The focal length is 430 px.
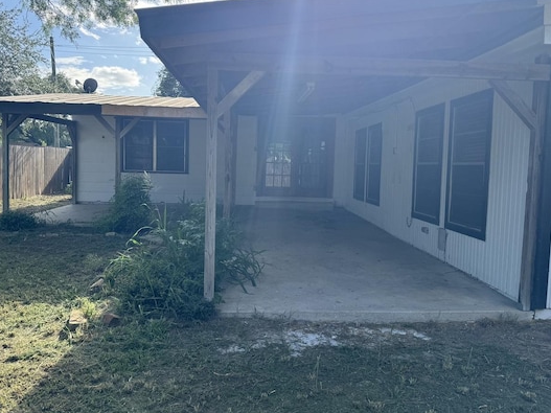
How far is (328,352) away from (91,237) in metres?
4.99

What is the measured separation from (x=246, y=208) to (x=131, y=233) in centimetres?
340

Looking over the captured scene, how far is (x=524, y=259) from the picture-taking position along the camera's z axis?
3759mm

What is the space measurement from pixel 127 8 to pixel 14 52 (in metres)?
8.94

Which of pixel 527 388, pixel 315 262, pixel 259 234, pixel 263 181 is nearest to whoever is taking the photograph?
pixel 527 388

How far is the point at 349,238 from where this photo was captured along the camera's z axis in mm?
6936

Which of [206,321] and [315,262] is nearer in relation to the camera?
[206,321]

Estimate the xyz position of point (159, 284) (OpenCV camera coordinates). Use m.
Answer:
(-1.02, 0.69, 3.78)

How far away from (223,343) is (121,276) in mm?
1691

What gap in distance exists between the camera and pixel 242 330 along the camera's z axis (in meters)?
3.40

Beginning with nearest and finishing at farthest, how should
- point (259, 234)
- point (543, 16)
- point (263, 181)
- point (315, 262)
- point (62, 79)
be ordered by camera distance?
point (543, 16) → point (315, 262) → point (259, 234) → point (263, 181) → point (62, 79)

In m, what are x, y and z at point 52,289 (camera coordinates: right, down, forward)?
(-2.25, 0.83, 4.34)

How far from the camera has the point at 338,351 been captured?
309 cm

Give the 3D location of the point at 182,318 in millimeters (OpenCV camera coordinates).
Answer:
(-770, 923, 3573)

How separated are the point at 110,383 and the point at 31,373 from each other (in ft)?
1.79

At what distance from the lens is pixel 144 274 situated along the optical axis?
3.89 metres

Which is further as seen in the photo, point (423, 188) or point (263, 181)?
point (263, 181)

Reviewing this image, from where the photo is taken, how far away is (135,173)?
34.3ft

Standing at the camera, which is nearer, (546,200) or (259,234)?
(546,200)

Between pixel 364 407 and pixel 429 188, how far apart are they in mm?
4023

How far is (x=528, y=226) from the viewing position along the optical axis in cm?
370

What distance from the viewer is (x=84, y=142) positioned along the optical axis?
10.5 metres

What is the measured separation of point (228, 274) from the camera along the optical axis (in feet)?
14.5
